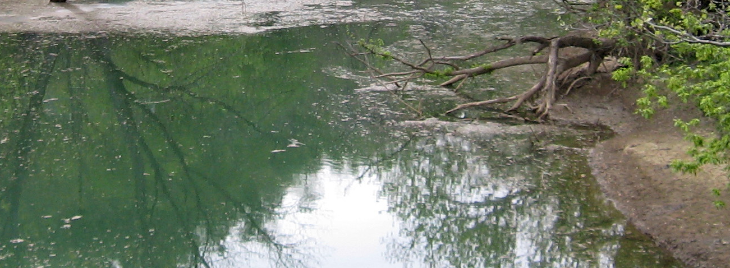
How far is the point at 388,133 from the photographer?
16.2 meters

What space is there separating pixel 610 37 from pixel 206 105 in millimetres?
6418

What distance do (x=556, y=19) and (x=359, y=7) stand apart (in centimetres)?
483

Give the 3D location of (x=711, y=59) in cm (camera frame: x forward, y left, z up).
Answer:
(1079, -317, 70)

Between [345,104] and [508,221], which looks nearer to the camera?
[508,221]

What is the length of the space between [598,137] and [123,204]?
262 inches

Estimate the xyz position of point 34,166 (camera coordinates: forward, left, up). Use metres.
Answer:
(14.90, 4.47, -0.44)

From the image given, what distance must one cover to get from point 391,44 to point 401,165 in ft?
20.5

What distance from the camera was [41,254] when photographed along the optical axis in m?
12.1

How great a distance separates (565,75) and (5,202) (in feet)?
28.2

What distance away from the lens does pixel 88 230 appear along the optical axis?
1285 cm

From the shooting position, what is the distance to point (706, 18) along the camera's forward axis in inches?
394

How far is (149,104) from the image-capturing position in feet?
60.9

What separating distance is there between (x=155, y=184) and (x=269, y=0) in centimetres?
1268

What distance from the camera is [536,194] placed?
544 inches

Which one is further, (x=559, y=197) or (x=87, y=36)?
(x=87, y=36)

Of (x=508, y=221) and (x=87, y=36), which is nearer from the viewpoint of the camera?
(x=508, y=221)

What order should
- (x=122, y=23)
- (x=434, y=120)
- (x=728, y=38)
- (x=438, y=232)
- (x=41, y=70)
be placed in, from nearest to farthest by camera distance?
(x=728, y=38)
(x=438, y=232)
(x=434, y=120)
(x=41, y=70)
(x=122, y=23)

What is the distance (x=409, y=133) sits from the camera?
1611 cm

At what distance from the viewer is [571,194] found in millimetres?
13794

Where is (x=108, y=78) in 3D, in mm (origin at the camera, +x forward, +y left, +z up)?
(20310, 4717, 1014)

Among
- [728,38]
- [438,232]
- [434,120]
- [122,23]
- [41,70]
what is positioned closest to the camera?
[728,38]

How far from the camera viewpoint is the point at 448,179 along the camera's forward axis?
48.4ft
